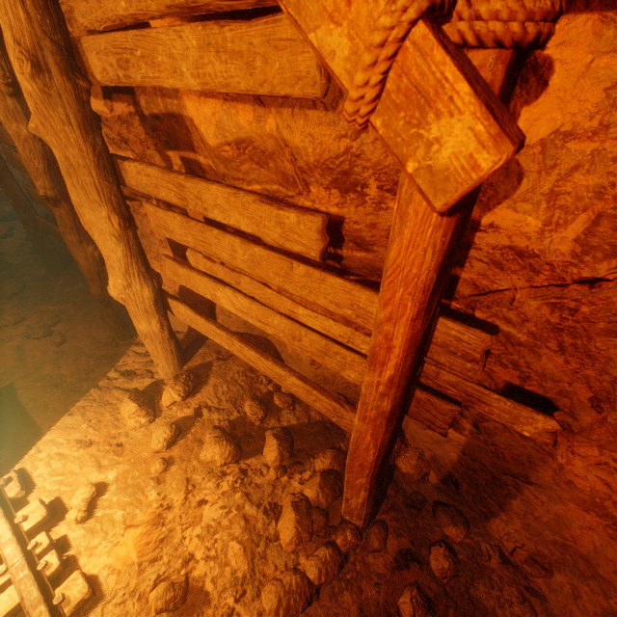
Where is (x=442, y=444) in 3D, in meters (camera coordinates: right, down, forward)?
(1.10, 1.13, 2.55)

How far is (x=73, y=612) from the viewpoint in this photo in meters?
2.06

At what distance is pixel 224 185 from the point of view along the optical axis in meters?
1.82

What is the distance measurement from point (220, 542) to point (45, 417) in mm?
2365

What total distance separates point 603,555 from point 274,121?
10.1 feet

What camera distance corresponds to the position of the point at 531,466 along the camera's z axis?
1.99 meters

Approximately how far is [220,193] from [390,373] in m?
1.39

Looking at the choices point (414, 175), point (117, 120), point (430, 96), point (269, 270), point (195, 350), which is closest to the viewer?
point (430, 96)

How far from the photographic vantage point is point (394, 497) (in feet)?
8.68

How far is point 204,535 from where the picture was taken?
2.39 meters

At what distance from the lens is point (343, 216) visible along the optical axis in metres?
1.82

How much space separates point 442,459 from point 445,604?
3.03ft

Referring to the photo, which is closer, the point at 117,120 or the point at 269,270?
the point at 269,270

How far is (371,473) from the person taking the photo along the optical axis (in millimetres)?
1882

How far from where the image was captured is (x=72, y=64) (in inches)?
79.7

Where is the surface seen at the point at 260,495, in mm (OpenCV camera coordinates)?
(-405, 1584, 2619)

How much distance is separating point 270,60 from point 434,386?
5.29ft

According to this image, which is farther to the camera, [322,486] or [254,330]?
[254,330]

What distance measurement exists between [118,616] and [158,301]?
2.41 m

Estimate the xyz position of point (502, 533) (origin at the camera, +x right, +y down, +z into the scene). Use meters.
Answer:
(1.41, 1.63, 2.24)

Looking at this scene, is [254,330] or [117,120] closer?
[117,120]

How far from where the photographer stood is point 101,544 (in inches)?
96.6

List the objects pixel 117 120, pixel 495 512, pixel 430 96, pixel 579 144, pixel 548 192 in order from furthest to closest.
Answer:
pixel 117 120, pixel 495 512, pixel 548 192, pixel 579 144, pixel 430 96
